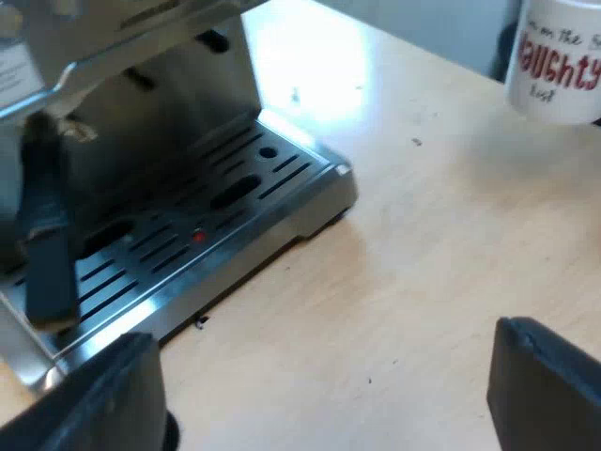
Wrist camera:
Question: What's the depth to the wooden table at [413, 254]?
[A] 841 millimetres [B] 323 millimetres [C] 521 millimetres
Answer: C

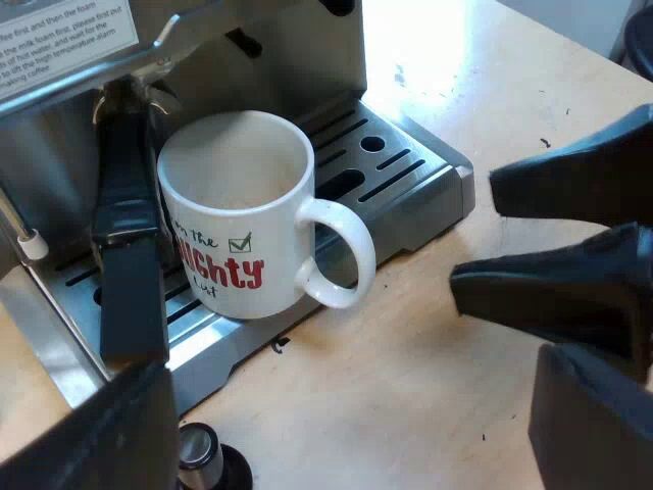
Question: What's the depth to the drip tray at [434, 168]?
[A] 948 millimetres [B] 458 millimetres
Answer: B

